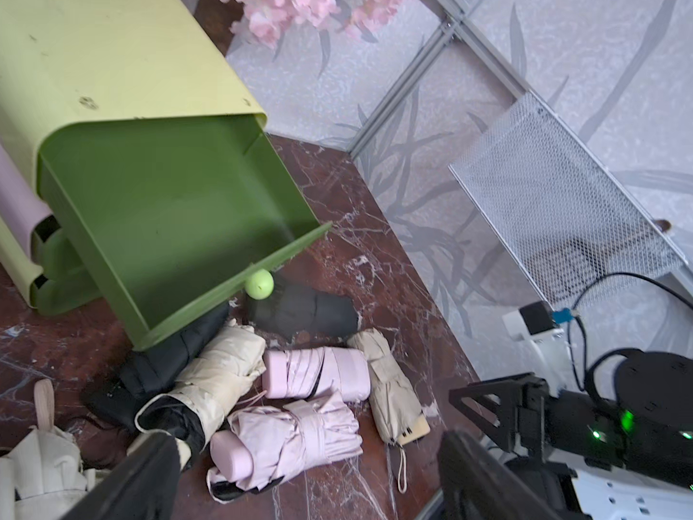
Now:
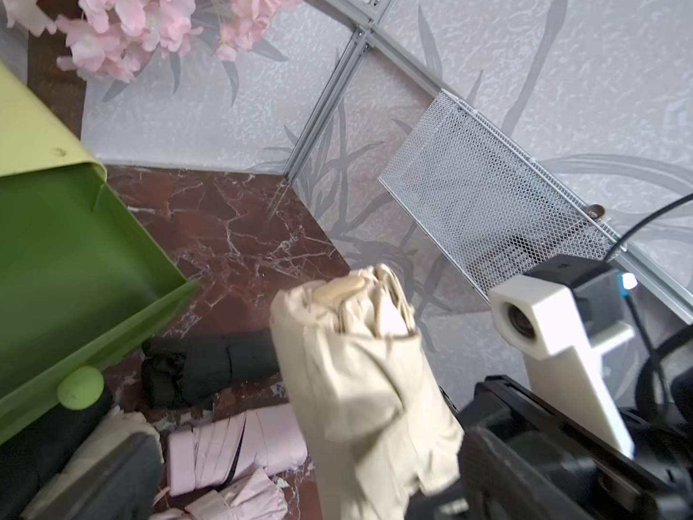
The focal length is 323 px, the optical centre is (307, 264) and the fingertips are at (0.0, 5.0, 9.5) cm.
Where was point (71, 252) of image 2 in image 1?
[231, 185]
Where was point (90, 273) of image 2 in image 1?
[243, 204]
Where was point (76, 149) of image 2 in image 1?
[254, 102]
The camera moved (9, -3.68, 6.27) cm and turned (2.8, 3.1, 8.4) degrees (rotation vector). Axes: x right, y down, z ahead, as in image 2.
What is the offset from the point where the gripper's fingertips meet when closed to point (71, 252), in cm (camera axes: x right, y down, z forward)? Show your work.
Same point in image 1: (231, 185)
Lens distortion: small
With the camera's turn undone = (231, 185) rotated by (-2.8, -3.1, -8.4) degrees = (204, 214)
Disparity in x = 204 - 71 = 133 px
Pixels from centre = 204 - 307 = -103 px
Depth = (focal length × move right - pixels from centre × move ahead) / disparity = (323 × 9 - (-103) × 6.27) / 133 = (2907 - (-645.81)) / 133 = 3552.81 / 133 = 26.7 cm
Right of the camera = (x - centre x) × depth / focal length = (71 - 307) × 26.7 / 323 = -19.5 cm
Down from the camera = (y - centre y) × depth / focal length = (252 - 264) × 26.7 / 323 = -1.0 cm
Offset = (right, down, depth) - fingertips = (-19.5, -1.0, 26.7) - (0.0, 5.0, 9.5) = (-19.5, -6.0, 17.2) cm
Would closing now pinch that exact spot? no
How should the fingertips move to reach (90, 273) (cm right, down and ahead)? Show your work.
Same point in image 1: (243, 204)
Lens distortion: small
With the camera's turn undone = (243, 204) rotated by (-2.8, -3.1, -8.4) degrees = (218, 231)
Disparity in x = 218 - 90 = 128 px
Pixels from centre = 218 - 307 = -89 px
Depth = (focal length × move right - pixels from centre × move ahead) / disparity = (323 × 9 - (-89) × 6.27) / 128 = (2907 - (-558.03)) / 128 = 3465.03 / 128 = 27.1 cm
Right of the camera = (x - centre x) × depth / focal length = (90 - 307) × 27.1 / 323 = -18.2 cm
Down from the camera = (y - centre y) × depth / focal length = (273 - 264) × 27.1 / 323 = 0.8 cm
Offset = (right, down, depth) - fingertips = (-18.2, 0.8, 27.1) - (0.0, 5.0, 9.5) = (-18.2, -4.2, 17.6) cm
Would closing now pinch that exact spot? no
